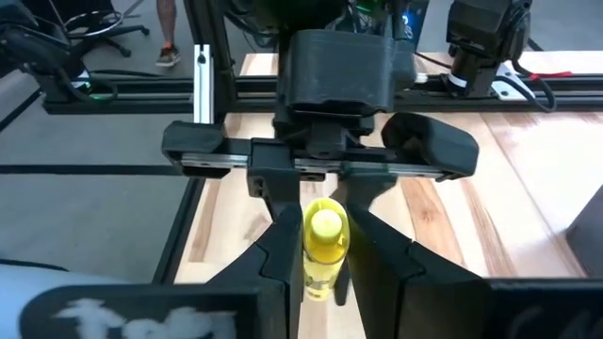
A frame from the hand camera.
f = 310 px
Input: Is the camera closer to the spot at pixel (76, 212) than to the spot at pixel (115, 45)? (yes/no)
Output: Yes
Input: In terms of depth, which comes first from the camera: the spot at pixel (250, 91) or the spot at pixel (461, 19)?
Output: The spot at pixel (461, 19)
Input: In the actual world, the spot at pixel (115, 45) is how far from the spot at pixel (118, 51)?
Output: 0.05 metres
